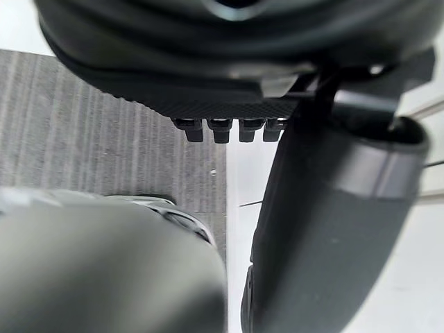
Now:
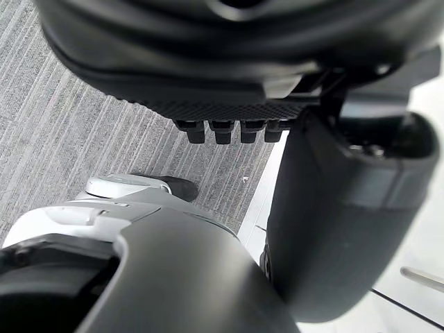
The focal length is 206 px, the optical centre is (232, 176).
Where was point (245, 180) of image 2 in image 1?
[213, 173]
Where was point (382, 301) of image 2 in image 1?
hidden
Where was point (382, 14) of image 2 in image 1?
on the gripper
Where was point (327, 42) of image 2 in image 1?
on the gripper
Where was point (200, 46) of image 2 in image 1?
on the gripper
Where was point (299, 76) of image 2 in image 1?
on the gripper
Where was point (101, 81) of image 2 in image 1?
on the gripper
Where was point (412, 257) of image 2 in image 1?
hidden
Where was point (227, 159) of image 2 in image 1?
[189, 160]
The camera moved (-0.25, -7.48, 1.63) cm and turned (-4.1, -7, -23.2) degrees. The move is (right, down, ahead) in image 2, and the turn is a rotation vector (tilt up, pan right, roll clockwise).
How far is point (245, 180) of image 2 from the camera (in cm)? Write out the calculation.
In image 1: (213, 173)
Lens distortion: small
Corrected for the turn = (213, 173) rotated by (4.1, 7, 23.2) degrees = (243, 156)
Disparity in y = 156 - 180 = -24 px
Pixels from centre = 156 - 176 = -20 px
Depth = (focal length · move down - pixels from centre · move ahead) / disparity = (206 · (-7.48) - (-20) · 1.63) / (-24) = (-1540.88 - (-32.6)) / (-24) = -1508.28 / (-24) = 62.8 cm
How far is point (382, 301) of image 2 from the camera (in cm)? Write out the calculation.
In image 1: hidden, so can't triangulate
Depth by eye ≈ 20.5 cm
